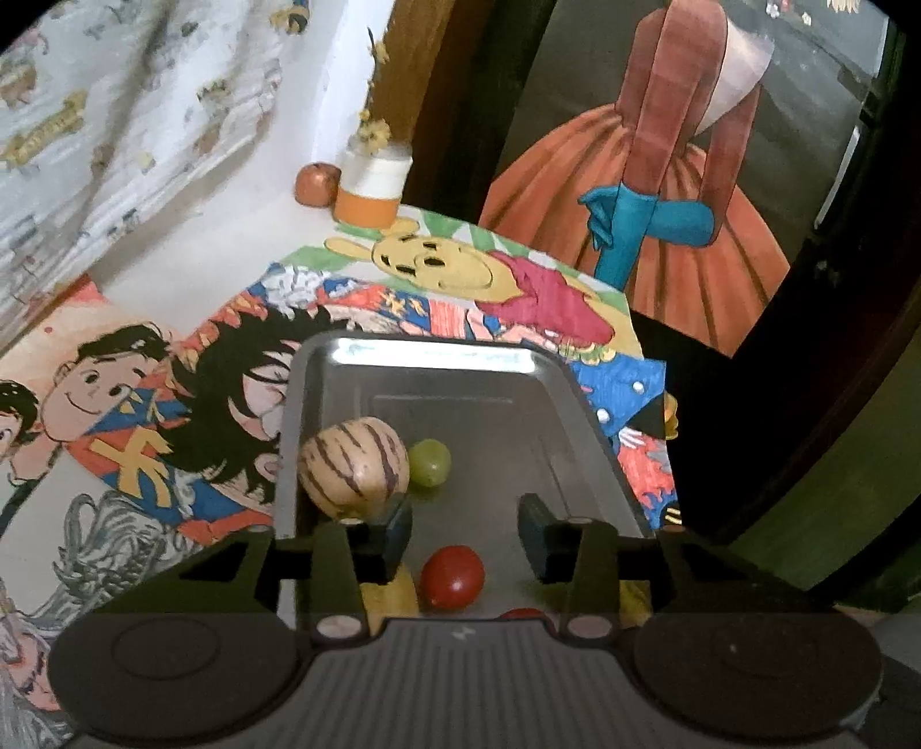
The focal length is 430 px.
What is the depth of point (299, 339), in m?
0.30
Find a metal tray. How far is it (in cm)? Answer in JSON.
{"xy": [510, 412], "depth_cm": 29.7}
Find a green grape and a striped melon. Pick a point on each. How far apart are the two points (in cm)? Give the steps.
Green grape: at (430, 458), depth ~ 22.7 cm
Striped melon: at (350, 469), depth ~ 17.7 cm
Offset in the image plane ~ 3.1 cm
Depth offset = 22.7 - 17.7 = 5.0 cm
Distance = sqrt(offset in the image plane**2 + depth offset**2) = sqrt(3.1**2 + 5.0**2) = 5.9 cm
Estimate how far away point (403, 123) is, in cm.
47.6
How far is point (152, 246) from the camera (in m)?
0.31
